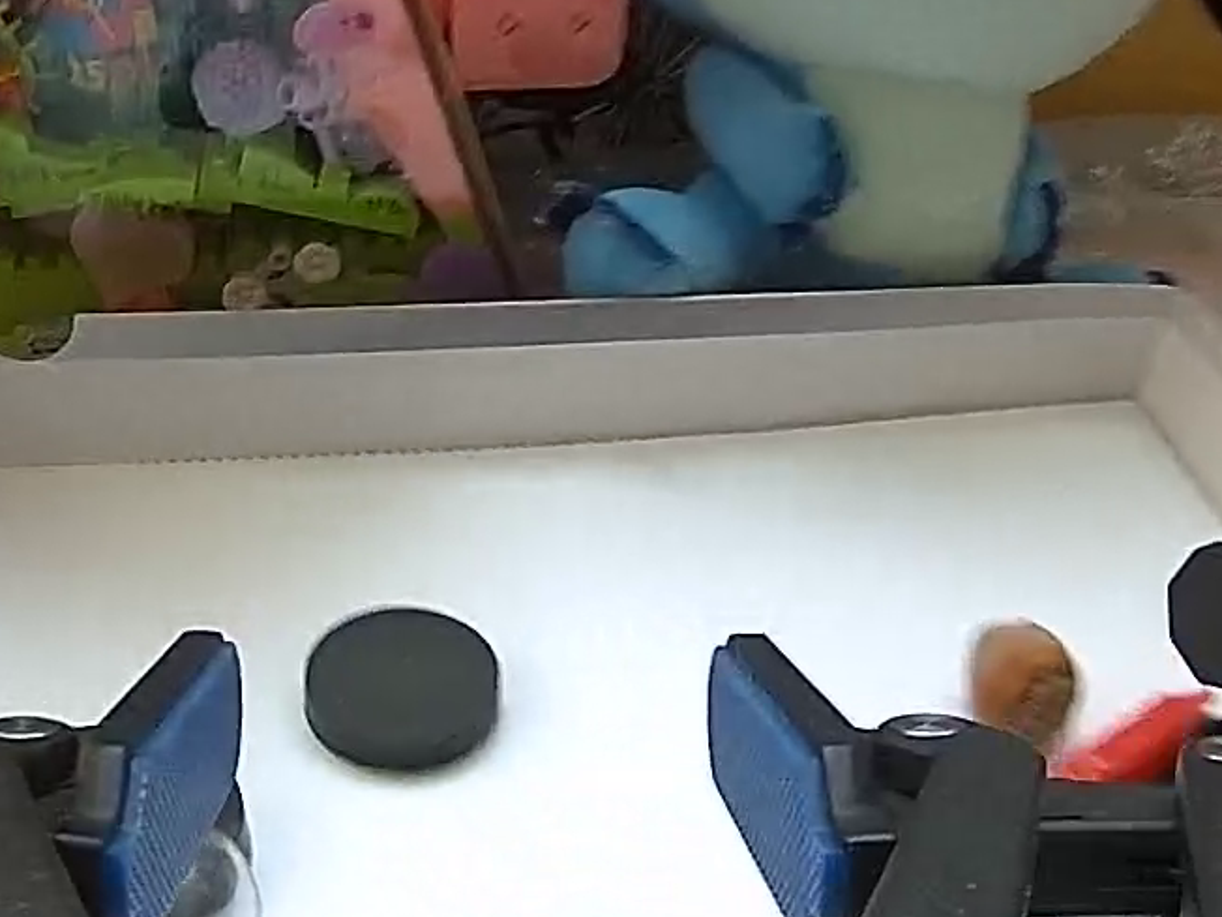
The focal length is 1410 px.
In this picture, the shallow white box near [1217, 392] is positioned, with respect to the black disc, to the right.
The vertical direction in the picture that takes the black disc to the shallow white box near [1217, 392] is up.
In this photo, the way the brown nut must go, left or right, to reach the black disc is left.
In image terms, the vertical direction the shallow white box near [1217, 392] must move to reach the brown nut is down.
To place the black disc at the red cylinder, the robot would have to move it horizontally to the right in the image.
The shallow white box near [1217, 392] is the target; the vertical direction the red cylinder needs to travel in the image is up.
